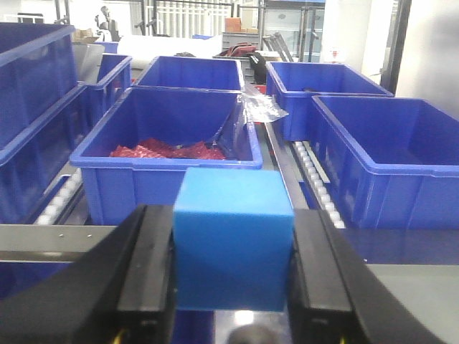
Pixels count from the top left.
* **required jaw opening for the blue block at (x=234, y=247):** 3.3 cm.
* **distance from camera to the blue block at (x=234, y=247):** 10.0 cm.
